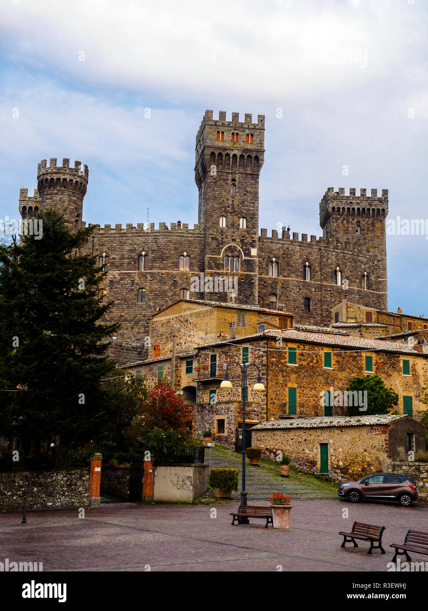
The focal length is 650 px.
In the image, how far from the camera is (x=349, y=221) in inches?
2751

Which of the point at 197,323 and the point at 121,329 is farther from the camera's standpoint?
the point at 121,329

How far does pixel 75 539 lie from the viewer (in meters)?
14.0

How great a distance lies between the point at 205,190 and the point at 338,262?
15795 millimetres

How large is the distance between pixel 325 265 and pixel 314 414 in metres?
32.6

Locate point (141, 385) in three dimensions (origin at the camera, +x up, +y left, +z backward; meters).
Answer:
(-3.95, 3.58, -32.12)

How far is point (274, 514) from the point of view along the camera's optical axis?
1647 centimetres

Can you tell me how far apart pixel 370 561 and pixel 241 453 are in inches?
815

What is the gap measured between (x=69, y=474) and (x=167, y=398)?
625 centimetres

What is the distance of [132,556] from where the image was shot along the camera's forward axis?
11.7m

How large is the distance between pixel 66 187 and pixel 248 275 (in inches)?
765

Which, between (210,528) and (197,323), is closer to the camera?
(210,528)

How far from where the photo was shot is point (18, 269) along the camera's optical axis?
24.0 metres

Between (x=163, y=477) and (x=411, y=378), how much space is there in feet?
63.5

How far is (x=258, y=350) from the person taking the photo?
34.6 metres

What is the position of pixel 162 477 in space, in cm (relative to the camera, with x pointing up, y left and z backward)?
(-650, 195, -2469)

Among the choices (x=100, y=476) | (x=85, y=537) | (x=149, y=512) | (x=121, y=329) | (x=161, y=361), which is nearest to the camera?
(x=85, y=537)

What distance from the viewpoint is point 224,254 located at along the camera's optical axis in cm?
5959

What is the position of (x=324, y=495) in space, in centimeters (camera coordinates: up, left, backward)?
(-752, -439, -2580)

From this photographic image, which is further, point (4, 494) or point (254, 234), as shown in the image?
point (254, 234)

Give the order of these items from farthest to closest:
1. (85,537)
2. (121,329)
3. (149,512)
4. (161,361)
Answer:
1. (121,329)
2. (161,361)
3. (149,512)
4. (85,537)

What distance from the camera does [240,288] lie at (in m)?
58.4

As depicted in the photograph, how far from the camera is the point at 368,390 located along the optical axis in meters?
35.3
